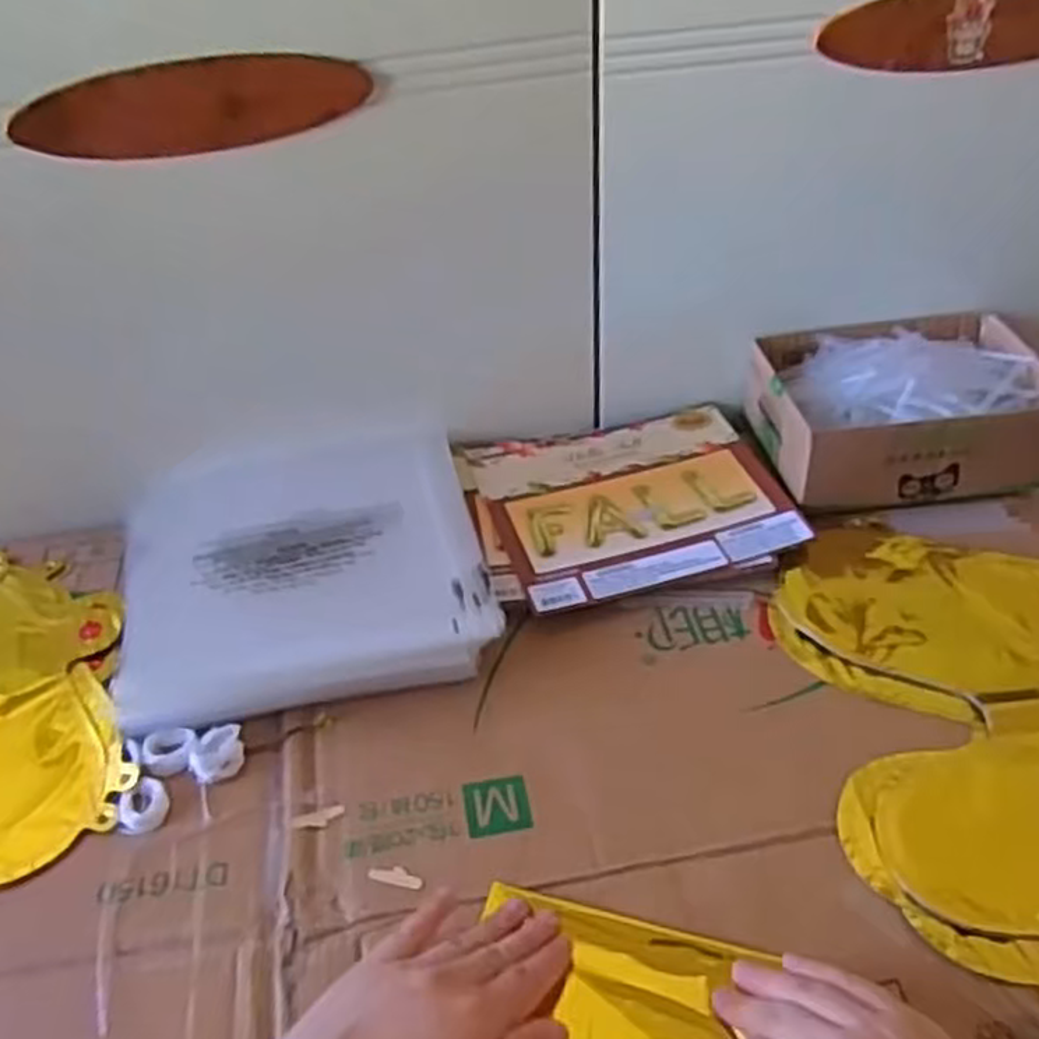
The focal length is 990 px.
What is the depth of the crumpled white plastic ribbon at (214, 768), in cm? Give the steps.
Opposite edges: (237, 724), (204, 821)
Real size: about 5.6 cm
Size in pixels = sqrt((237 - 204)^2 + (821 - 724)^2) = 102 px
Depth = focal length * real size / size in pixels = 990 * 5.6 / 102 = 54.4 cm
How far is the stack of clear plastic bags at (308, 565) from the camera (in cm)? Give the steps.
Opposite edges: (114, 682), (503, 611)
Real size: about 25.5 cm
Size in pixels = sqrt((503 - 114)^2 + (682 - 611)^2) = 395 px
Depth = focal length * real size / size in pixels = 990 * 25.5 / 395 = 63.9 cm
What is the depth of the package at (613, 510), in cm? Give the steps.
Opposite edges: (482, 547), (778, 481)
Real size: about 20.7 cm
Size in pixels = sqrt((778 - 482)^2 + (547 - 481)^2) = 303 px
Depth = focal length * real size / size in pixels = 990 * 20.7 / 303 = 67.6 cm
